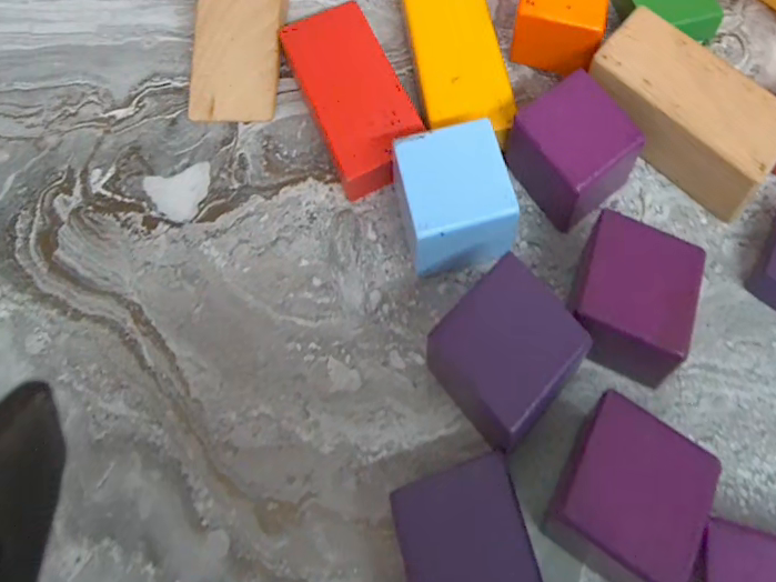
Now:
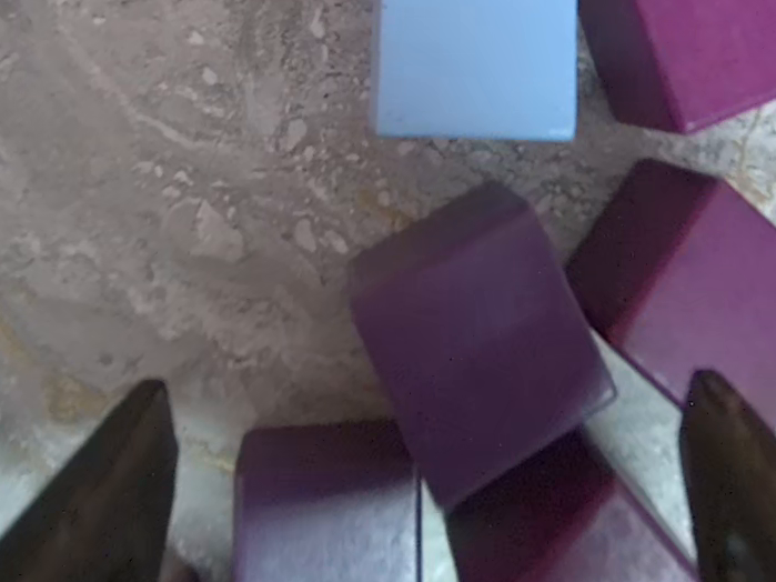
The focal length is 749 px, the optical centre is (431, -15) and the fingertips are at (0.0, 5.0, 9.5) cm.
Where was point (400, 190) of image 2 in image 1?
[445, 313]
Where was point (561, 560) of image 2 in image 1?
[589, 443]
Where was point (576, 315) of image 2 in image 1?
[558, 304]
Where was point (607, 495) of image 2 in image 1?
[608, 400]
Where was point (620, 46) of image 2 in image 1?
[536, 173]
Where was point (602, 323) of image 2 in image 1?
[572, 307]
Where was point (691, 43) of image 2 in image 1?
[564, 147]
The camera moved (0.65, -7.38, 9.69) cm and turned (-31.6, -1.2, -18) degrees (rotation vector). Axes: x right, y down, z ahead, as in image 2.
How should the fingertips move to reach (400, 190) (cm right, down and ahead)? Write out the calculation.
Match in image 1: (445, 313)
Lens distortion: small
With the camera's turn undone = (445, 313) rotated by (31.6, 1.2, 18) degrees = (428, -122)
Shift in y = -122 - 190 = -312 px
Pixels from centre = -122 - (-15) = -107 px
Depth = (focal length · move down - pixels from centre · move ahead) / shift = (749 · (-7.38) - (-107) · 9.69) / (-312) = (-5527.62 - (-1036.83)) / (-312) = -4490.79 / (-312) = 14.4 cm
Right of the camera ≈ -0.6 cm
Down from the camera ≈ 3.7 cm
From the fingertips = (right, down, depth) - fingertips = (-0.6, 3.7, 14.4) - (0.0, 5.0, 9.5) = (-0.6, -1.3, 4.9) cm
Between the fingers? no
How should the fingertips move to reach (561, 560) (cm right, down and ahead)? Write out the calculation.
Match in image 1: (589, 443)
Lens distortion: small
With the camera's turn undone = (589, 443) rotated by (31.6, 1.2, 18) degrees = (512, 13)
Shift in y = 13 - 560 = -547 px
Pixels from centre = 13 - (-15) = 28 px
Depth = (focal length · move down - pixels from centre · move ahead) / shift = (749 · (-7.38) - 28 · 9.69) / (-547) = (-5527.62 - 271.32) / (-547) = -5798.94 / (-547) = 10.6 cm
Right of the camera ≈ 1.8 cm
Down from the camera ≈ 7.6 cm
From the fingertips = (right, down, depth) - fingertips = (1.8, 7.6, 10.6) - (0.0, 5.0, 9.5) = (1.8, 2.6, 1.1) cm
Between the fingers? no
